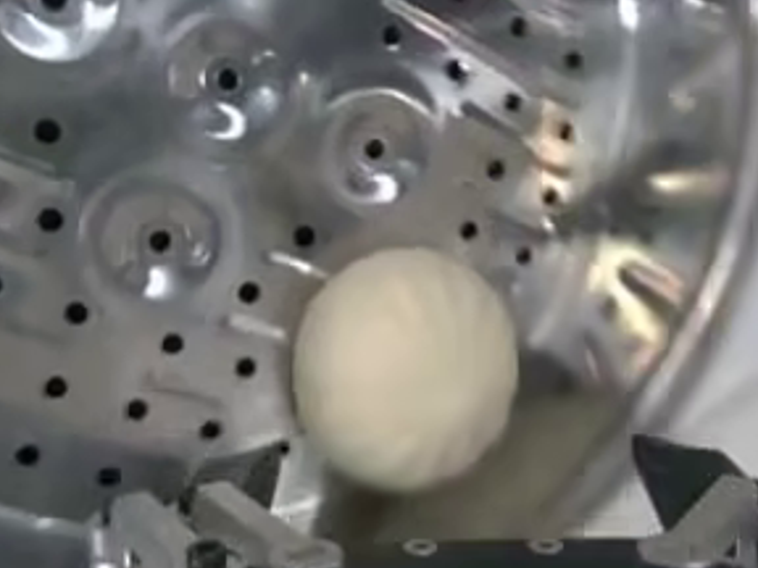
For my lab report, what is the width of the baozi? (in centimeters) 6.9 cm
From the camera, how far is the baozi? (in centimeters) 26.0 cm
